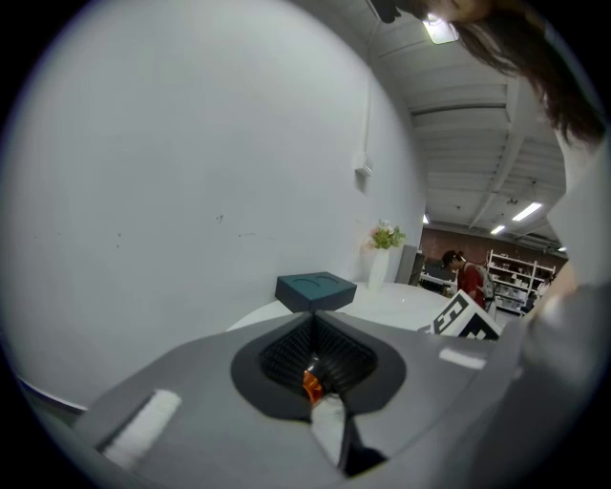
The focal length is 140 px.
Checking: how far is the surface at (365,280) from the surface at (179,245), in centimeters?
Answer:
88.5 cm
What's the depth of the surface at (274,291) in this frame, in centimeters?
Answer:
44.6 cm
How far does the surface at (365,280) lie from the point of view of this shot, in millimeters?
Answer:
828 mm
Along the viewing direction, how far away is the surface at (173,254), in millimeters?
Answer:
259 mm
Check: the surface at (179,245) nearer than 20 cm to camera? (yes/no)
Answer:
No
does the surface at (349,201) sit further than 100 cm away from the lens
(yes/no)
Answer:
No
